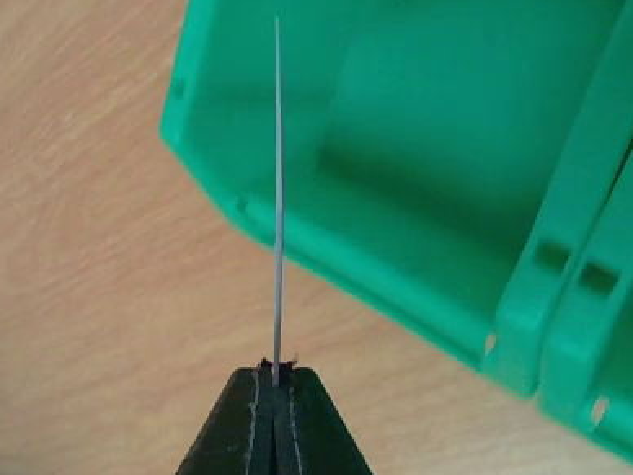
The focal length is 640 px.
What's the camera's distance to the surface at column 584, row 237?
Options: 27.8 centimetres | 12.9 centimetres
12.9 centimetres
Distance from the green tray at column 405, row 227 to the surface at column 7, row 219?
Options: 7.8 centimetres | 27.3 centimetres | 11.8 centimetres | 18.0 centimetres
27.3 centimetres
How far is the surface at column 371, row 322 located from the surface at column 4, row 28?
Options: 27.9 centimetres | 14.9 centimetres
27.9 centimetres
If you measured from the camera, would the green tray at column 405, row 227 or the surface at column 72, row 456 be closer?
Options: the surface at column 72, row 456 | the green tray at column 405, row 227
the green tray at column 405, row 227
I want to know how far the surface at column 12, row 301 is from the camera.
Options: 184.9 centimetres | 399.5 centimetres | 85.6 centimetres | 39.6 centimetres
39.6 centimetres
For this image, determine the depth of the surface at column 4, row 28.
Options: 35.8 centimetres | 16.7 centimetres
35.8 centimetres
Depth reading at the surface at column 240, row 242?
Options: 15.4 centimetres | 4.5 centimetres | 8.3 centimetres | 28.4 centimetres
28.4 centimetres
